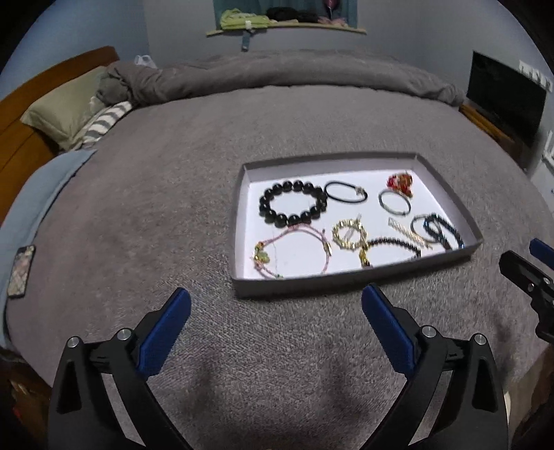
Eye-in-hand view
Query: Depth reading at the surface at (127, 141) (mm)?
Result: About 508mm.
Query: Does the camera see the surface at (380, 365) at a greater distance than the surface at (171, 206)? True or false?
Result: False.
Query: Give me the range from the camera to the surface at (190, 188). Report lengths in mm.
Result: About 319mm.
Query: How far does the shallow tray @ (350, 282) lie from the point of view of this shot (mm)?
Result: About 182mm.
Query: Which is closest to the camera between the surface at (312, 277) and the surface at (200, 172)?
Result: The surface at (312, 277).
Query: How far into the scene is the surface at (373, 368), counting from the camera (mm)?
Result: About 148mm.
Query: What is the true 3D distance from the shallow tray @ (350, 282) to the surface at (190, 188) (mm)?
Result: About 271mm.
